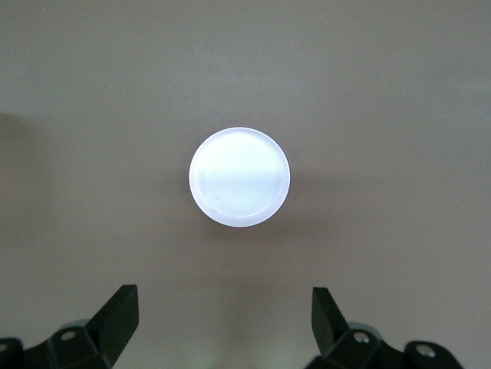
Q1. Along the tool's pointing axis, how far past the tip is the white plate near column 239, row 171?
[A] 0.391m [B] 1.866m [C] 0.855m [D] 4.075m
A1. [A]

Q2. From the gripper's perspective, how far above or below its aim is the white plate?
[A] up: 0.042m [B] down: 0.042m
A2. [A]

